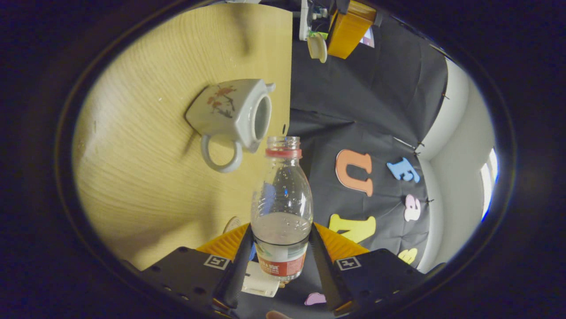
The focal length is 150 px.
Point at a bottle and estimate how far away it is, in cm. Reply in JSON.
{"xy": [281, 200], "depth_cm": 11.0}
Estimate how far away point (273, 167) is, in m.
0.12
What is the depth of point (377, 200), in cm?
73.7
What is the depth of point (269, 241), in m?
0.11
